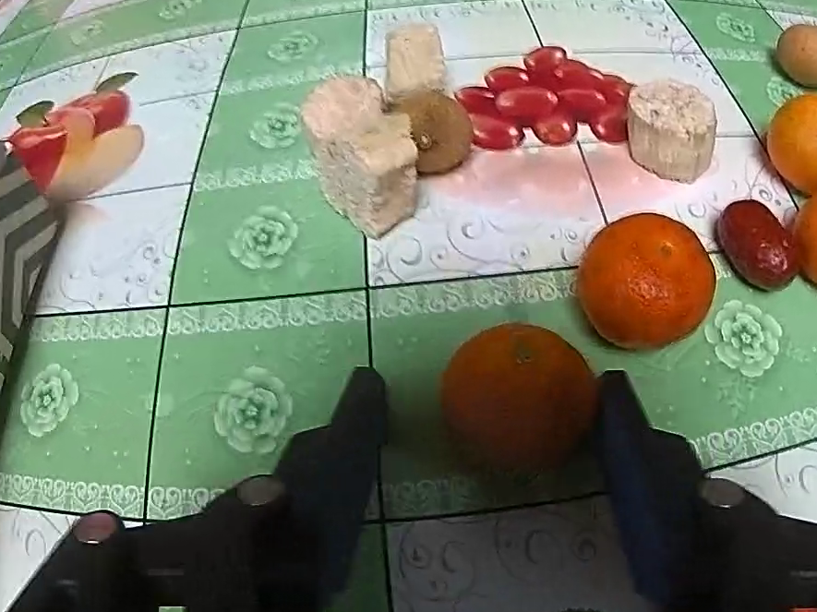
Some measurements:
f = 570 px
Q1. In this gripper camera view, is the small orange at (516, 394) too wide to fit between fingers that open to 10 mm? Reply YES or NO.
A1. YES

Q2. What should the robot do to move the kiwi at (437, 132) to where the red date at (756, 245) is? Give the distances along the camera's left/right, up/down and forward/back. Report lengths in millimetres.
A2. 87 mm to the right, 32 mm down, 16 mm back

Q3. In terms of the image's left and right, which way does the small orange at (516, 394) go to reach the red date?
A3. right

